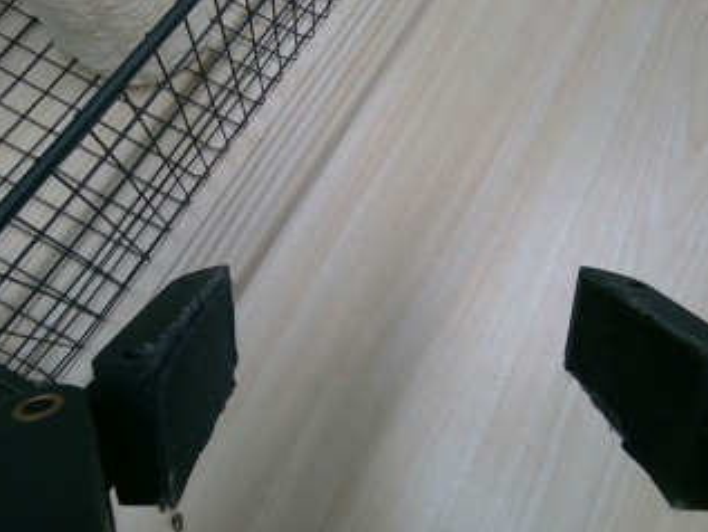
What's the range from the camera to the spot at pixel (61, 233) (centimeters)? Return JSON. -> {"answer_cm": 18.3}
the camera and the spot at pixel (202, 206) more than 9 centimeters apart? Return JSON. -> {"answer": true}
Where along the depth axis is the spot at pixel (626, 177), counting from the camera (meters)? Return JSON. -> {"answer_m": 0.210}
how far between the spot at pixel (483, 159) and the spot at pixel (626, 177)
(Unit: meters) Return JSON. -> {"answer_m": 0.064}
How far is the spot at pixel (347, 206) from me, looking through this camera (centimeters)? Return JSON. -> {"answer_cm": 19.5}
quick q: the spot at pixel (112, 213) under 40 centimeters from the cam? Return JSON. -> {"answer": true}
